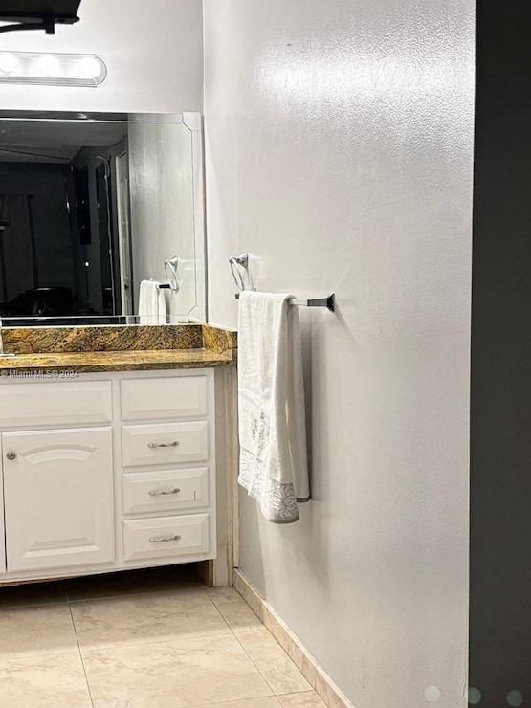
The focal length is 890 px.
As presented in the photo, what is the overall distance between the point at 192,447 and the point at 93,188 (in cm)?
106

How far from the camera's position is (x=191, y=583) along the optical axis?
10.6 ft

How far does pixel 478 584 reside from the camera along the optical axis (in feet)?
4.86

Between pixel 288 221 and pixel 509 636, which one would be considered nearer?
pixel 509 636

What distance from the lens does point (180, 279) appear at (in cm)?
348

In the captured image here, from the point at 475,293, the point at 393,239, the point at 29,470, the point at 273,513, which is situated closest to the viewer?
the point at 475,293

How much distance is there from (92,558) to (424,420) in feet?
5.67

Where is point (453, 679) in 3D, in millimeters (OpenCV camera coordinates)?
(327, 565, 1541)

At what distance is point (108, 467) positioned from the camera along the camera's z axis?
2.99 m

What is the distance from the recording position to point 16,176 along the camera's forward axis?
10.8 feet

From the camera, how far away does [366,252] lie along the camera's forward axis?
1.88 metres

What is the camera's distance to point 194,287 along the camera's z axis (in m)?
3.50

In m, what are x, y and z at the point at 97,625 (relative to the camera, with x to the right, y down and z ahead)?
(-0.54, 0.87, 2.84)

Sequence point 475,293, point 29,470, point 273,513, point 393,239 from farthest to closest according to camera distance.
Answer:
1. point 29,470
2. point 273,513
3. point 393,239
4. point 475,293

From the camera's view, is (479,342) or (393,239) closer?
(479,342)

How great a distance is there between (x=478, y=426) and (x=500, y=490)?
12 cm

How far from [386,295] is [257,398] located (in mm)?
777

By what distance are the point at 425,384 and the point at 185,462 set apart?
5.23ft

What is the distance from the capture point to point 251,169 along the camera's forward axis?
280cm

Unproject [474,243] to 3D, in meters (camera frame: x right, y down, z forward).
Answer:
(0.33, -0.18, 1.43)

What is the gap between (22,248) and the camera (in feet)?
10.9

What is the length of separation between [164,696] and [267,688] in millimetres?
274

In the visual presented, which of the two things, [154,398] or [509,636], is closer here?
[509,636]
